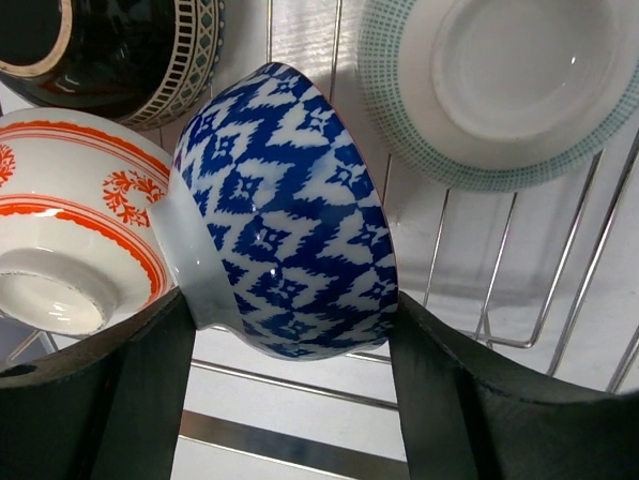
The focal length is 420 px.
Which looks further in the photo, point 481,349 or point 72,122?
point 72,122

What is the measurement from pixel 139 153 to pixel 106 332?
96mm

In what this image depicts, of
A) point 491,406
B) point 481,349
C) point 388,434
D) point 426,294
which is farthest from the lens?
point 388,434

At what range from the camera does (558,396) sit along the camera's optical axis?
0.198 feet

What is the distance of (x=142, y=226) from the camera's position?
0.562ft

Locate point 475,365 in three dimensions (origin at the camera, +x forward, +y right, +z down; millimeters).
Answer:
(81, 30, 24)

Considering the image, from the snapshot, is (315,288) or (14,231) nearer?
(315,288)

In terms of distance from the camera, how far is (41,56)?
0.491ft

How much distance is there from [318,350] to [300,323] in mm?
16

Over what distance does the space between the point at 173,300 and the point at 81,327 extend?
8.7 cm

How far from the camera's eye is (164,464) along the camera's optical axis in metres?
0.11

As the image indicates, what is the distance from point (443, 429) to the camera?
8.3 cm

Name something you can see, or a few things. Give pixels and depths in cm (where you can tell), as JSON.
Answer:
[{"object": "black bowl", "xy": [100, 43], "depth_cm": 15.3}, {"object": "white bowl", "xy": [69, 224], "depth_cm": 16.2}, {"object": "blue-and-white bowl", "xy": [283, 219], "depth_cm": 11.3}, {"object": "dish rack", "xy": [287, 383]}]

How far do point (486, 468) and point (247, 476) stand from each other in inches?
13.49

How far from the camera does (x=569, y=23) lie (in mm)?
118

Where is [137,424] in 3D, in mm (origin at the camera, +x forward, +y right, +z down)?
(91, -40, 41)

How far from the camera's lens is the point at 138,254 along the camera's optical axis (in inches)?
6.88

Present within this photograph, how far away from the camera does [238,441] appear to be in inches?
7.00
